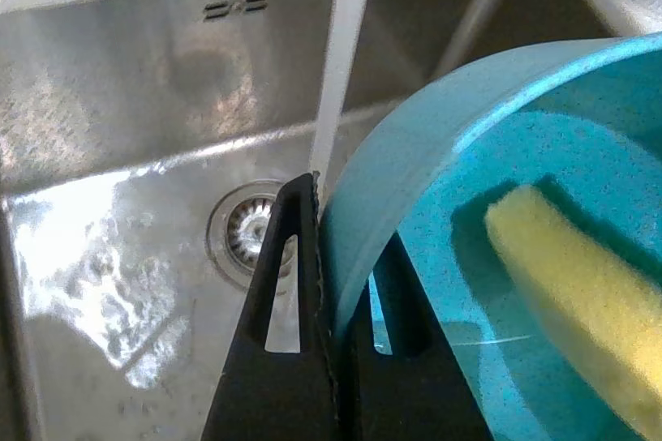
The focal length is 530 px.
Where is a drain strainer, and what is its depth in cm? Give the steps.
Location: (238, 224)
Endpoints: (222, 274), (252, 182)
Apparent size = sqrt((252 - 222)**2 + (274 - 182)**2) = 97 px
Actual size ~ 9.7 cm
Depth = focal length * actual size / apparent size = 530 * 9.7 / 97 = 53.0 cm
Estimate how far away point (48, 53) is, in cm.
36.5
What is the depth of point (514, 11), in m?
0.451
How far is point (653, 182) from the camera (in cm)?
15.4
